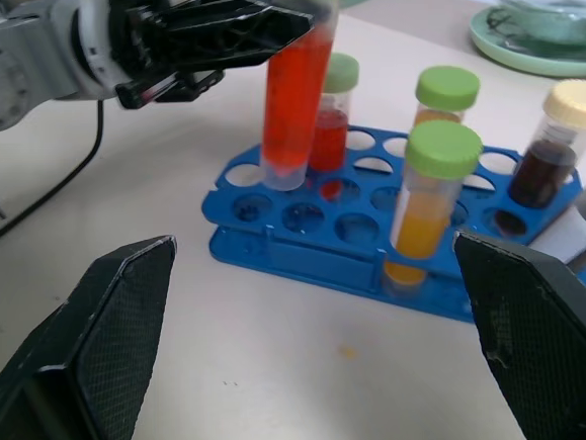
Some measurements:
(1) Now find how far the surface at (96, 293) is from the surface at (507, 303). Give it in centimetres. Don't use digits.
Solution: Eight centimetres.
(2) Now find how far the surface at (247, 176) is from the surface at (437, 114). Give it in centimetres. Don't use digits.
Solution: Fourteen centimetres.
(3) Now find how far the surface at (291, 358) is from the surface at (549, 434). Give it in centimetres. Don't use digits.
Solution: Seventeen centimetres.
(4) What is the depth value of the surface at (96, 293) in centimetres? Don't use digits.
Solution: Six centimetres.
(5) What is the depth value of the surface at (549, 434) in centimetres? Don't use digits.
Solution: Seven centimetres.
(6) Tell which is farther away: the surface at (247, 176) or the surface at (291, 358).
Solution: The surface at (247, 176).
